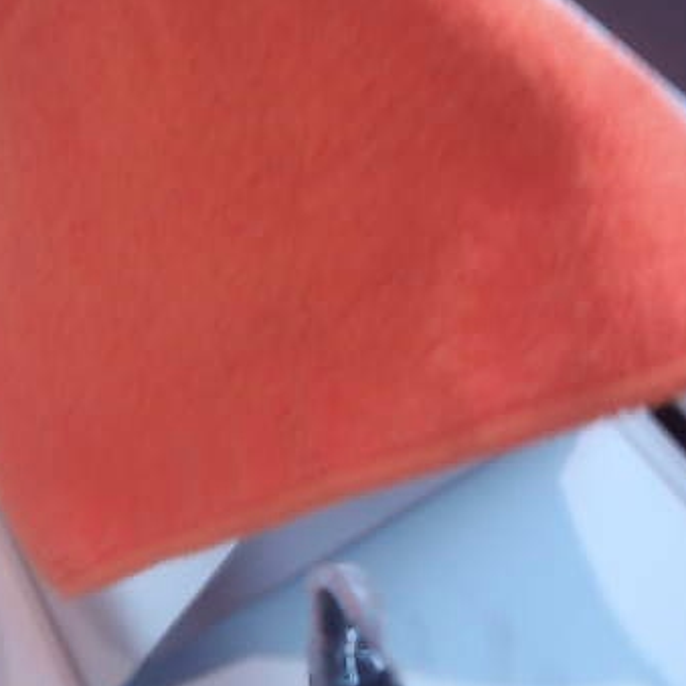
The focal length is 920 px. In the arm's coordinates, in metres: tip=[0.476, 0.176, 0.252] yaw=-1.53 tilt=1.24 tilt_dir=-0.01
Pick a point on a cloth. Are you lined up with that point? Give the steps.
Cloth: at (280, 173)
Going straight down, the gripper lands: below the picture
Gap right in the picture ≈ 0.026 m
Gap up in the picture ≈ 0.095 m
Picture right, in the arm's axes = (cos(yaw), sin(yaw)) = (cos(-1.53), sin(-1.53)) = (0.041, -0.999)
Picture up, in the arm's axes = (-sin(yaw), cos(yaw)) = (0.999, 0.041)
Move = gap right × picture right + gap up × picture up = 0.026 × (0.041, -0.999) + 0.095 × (0.999, 0.041) = (0.096, -0.022) m
Goal = tip + move = (0.476, 0.176) + (0.096, -0.022) = (0.572, 0.154) m
Distance to move = √(0.096² + (-0.022)²) = 0.098 m
Lined up (within 0.02 m)? 0.098 ≥ 0.02, so no
